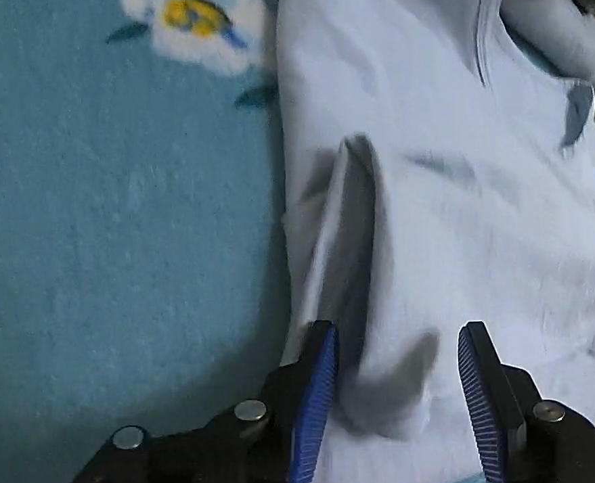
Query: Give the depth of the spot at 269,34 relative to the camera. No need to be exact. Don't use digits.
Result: sixteen centimetres
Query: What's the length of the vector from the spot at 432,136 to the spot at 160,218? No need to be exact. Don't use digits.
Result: thirteen centimetres
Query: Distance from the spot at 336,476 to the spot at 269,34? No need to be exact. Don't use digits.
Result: eighteen centimetres
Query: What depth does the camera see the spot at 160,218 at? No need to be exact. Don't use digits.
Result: thirteen centimetres
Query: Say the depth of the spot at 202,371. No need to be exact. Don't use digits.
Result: thirteen centimetres
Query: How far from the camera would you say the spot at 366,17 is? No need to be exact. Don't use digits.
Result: eighteen centimetres
